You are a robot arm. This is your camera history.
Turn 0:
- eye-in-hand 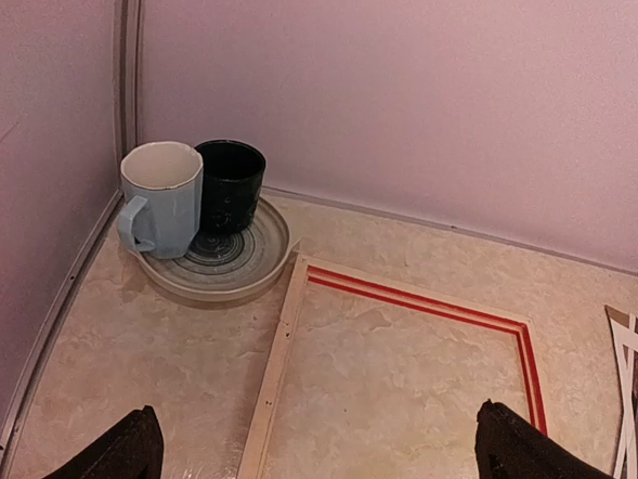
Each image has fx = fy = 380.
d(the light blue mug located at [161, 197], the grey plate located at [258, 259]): 14.6 centimetres
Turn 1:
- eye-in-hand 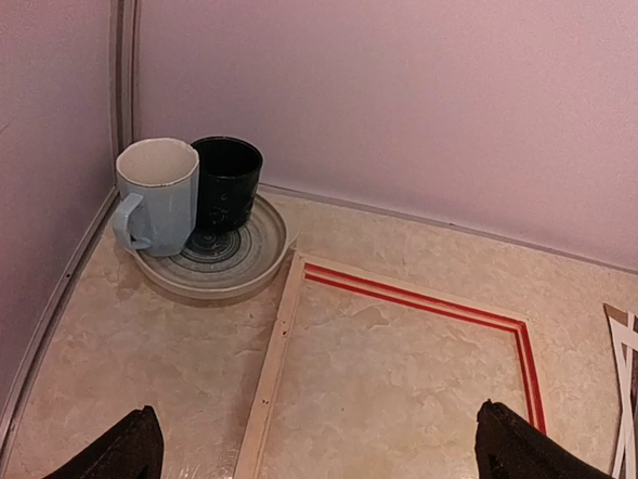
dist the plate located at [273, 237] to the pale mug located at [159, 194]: 16.9 centimetres
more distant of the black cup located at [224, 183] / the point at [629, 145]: the point at [629, 145]
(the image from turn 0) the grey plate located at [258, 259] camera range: 43.7 centimetres
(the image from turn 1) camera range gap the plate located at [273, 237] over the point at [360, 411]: 12.2 centimetres
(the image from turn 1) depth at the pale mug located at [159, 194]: 32.1 centimetres
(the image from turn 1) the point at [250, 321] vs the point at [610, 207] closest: the point at [250, 321]
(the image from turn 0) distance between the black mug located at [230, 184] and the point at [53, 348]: 24.9 centimetres
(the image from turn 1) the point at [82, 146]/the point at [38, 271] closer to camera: the point at [38, 271]
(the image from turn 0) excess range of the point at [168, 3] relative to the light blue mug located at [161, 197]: 6.5 centimetres
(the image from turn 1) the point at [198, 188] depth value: 39.4 centimetres
